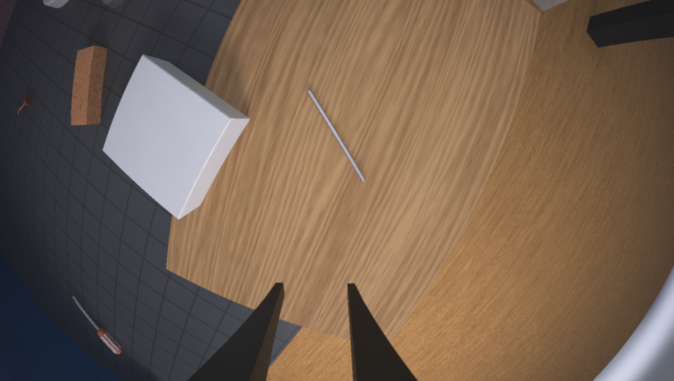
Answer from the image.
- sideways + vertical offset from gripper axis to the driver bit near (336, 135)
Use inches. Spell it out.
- Right zero inches and up three inches
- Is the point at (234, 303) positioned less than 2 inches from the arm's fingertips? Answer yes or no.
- No
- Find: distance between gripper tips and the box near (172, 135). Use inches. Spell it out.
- Five inches
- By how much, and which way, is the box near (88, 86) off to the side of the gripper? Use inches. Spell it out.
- Left eight inches
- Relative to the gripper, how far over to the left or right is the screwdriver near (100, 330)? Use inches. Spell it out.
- Left thirteen inches
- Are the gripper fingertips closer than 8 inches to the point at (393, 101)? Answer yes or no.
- Yes
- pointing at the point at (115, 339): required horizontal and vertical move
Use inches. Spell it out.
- Left thirteen inches and down eight inches
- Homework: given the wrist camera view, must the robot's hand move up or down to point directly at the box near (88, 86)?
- Up
